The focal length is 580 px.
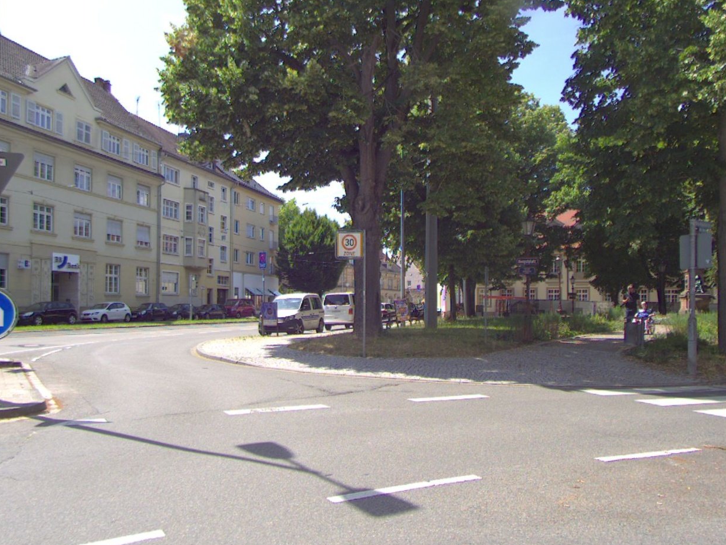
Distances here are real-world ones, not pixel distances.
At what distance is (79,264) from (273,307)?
2428 centimetres

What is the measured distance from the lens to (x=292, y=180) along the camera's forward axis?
19347mm

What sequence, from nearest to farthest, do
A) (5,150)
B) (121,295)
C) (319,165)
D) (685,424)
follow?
(685,424)
(319,165)
(5,150)
(121,295)

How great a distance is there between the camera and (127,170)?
4642 centimetres

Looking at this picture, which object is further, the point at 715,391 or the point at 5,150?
the point at 5,150

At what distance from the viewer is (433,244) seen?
2657 cm

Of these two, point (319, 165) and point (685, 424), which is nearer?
point (685, 424)

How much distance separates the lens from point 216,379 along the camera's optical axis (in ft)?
32.0

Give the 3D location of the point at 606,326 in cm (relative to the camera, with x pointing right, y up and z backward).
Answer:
(959, -210, -2445)

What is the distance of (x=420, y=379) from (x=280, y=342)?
6.02 metres

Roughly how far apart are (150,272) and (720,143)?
43.2 m

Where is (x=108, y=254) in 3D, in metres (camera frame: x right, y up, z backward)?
(-20.16, 1.37, -43.97)

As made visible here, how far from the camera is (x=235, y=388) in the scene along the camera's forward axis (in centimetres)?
901

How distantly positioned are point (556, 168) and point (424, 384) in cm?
3513

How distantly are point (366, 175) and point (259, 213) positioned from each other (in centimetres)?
5591

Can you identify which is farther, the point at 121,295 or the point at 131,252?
the point at 131,252

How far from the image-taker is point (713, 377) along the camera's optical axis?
42.8 ft

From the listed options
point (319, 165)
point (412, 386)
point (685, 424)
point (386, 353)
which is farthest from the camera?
point (319, 165)

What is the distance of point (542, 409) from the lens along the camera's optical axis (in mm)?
8242

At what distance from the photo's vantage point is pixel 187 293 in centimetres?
5473

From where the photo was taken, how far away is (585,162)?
19.0m

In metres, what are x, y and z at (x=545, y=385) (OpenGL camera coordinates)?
(3.17, -1.92, -10.63)

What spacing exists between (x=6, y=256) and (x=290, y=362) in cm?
3064
